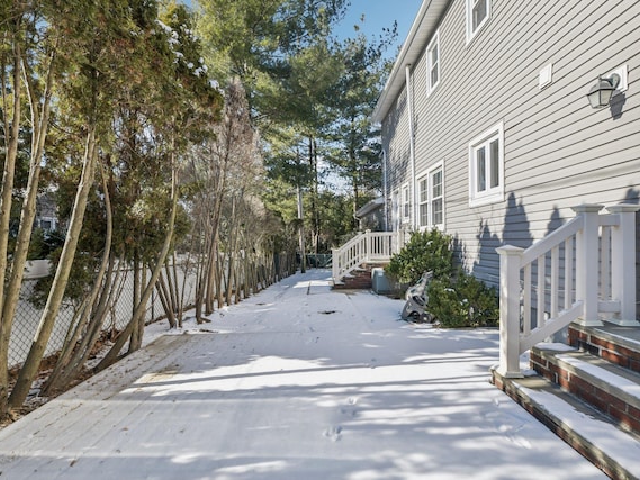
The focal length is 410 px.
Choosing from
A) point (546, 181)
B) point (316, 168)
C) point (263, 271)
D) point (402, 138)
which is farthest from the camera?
point (316, 168)

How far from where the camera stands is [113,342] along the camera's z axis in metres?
5.10

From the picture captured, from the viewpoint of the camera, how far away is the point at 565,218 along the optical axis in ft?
13.2

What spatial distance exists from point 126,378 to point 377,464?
2365mm

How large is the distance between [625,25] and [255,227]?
9.20m

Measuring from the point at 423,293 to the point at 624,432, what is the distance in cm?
384

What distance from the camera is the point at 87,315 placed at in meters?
3.34

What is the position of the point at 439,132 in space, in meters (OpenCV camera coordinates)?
(2.33, -2.11, 8.01)

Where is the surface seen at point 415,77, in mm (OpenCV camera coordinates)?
(2259, -3853, 9672)

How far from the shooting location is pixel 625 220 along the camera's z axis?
117 inches

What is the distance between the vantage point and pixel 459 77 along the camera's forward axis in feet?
22.5

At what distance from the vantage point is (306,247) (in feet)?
87.5

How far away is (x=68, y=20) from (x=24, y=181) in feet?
5.24

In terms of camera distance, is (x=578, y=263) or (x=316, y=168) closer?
(x=578, y=263)

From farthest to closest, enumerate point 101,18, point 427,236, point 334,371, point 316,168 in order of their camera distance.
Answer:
point 316,168, point 427,236, point 334,371, point 101,18

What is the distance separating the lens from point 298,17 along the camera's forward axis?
48.9 ft

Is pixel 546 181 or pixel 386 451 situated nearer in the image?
pixel 386 451

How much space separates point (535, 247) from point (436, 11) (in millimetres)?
6423

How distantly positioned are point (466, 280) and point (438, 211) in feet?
10.1

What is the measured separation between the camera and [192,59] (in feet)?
12.9

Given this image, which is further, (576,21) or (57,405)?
(576,21)

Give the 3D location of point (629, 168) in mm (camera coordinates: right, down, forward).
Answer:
(2414, -562, 3206)

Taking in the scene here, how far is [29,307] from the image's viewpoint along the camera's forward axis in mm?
4004
